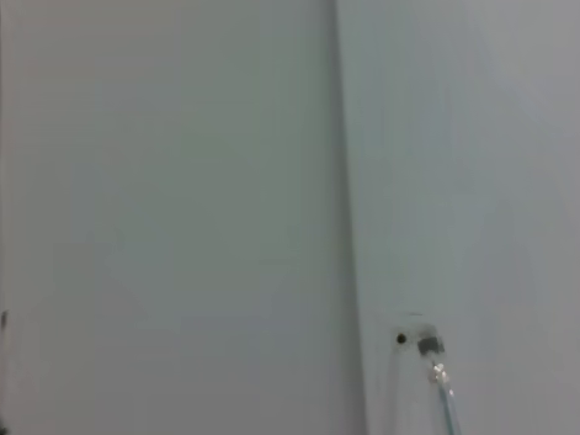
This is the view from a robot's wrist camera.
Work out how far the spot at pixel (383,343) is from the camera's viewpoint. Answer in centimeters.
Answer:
69.6
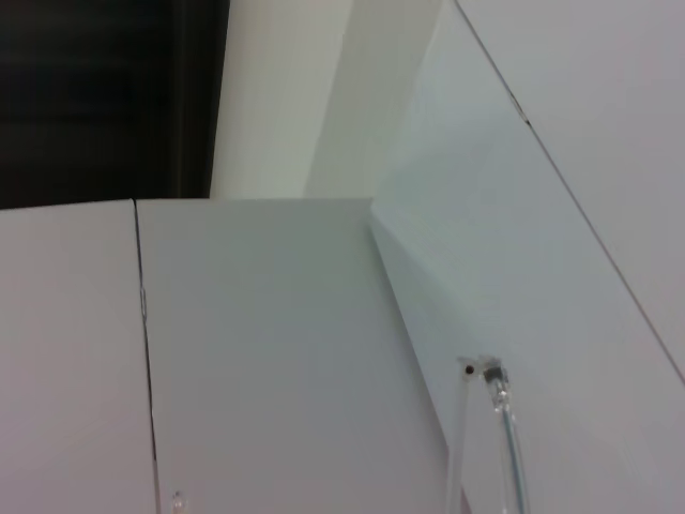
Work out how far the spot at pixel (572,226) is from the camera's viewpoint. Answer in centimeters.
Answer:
55.7
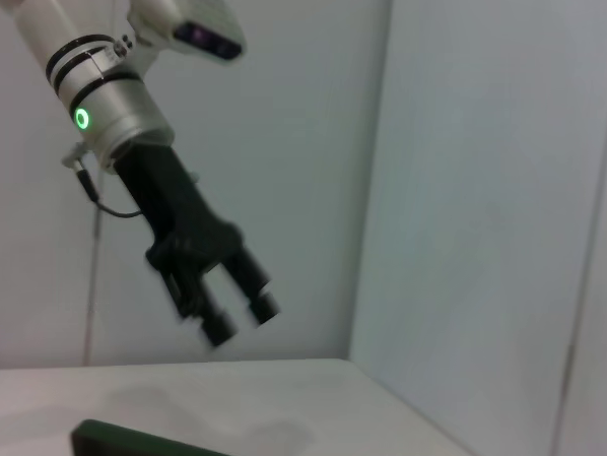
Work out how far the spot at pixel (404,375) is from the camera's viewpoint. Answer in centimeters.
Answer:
75.6
